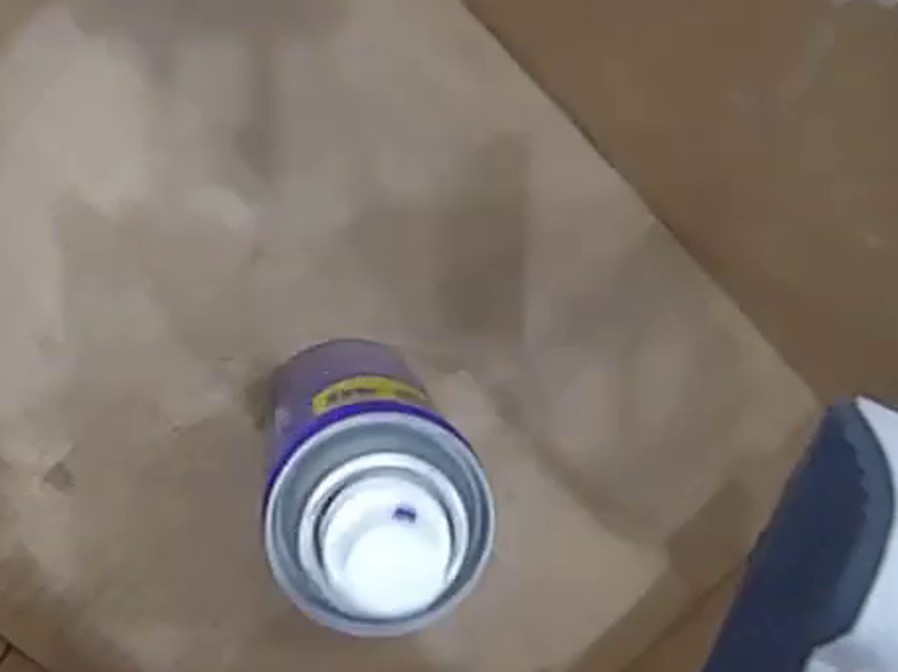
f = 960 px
the white cap at pixel (386,536) physical width ... 2.4 centimetres
the white cap at pixel (386,536) depth from viewpoint ... 16.8 centimetres
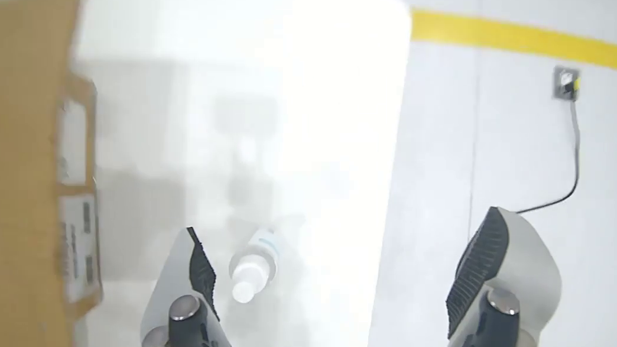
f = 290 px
the white cap depth from viewpoint ... 20.9 centimetres
